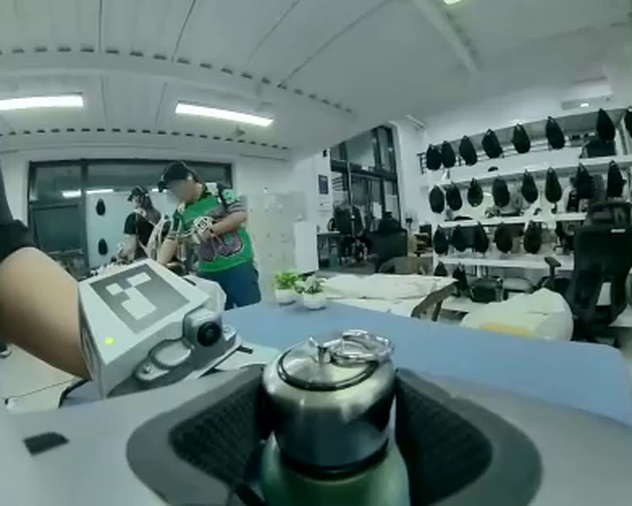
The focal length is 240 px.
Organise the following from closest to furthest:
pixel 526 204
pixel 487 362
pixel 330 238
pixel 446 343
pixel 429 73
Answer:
pixel 487 362
pixel 446 343
pixel 526 204
pixel 429 73
pixel 330 238

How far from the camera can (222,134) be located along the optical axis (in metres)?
3.870

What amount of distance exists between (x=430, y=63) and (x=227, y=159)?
3600 mm

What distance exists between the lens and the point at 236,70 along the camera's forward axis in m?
2.229

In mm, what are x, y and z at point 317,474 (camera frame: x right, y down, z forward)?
(0, 87, 76)

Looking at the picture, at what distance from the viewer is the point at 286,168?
495.4cm

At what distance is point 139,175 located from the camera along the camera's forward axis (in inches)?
141.76

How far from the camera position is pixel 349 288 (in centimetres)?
121.6

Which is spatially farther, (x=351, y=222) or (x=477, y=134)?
(x=351, y=222)

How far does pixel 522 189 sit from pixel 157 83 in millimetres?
3786

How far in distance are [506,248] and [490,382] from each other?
2080 mm

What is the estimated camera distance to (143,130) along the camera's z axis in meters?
3.135

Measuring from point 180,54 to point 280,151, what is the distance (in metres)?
3.051

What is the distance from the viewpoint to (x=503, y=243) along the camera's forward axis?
1755 millimetres

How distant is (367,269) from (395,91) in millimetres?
3222

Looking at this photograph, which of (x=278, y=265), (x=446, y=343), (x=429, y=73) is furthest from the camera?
(x=278, y=265)

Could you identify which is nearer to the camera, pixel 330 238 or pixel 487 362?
pixel 487 362

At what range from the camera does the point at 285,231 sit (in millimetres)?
4471

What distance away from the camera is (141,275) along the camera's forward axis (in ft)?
0.520

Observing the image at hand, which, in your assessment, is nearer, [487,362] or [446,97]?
[487,362]

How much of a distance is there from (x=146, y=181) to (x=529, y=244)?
5.235m

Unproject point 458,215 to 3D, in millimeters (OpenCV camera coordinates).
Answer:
(1368, -362, 2126)

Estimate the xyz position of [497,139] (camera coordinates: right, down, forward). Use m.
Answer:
(1.557, -0.989, 1.695)
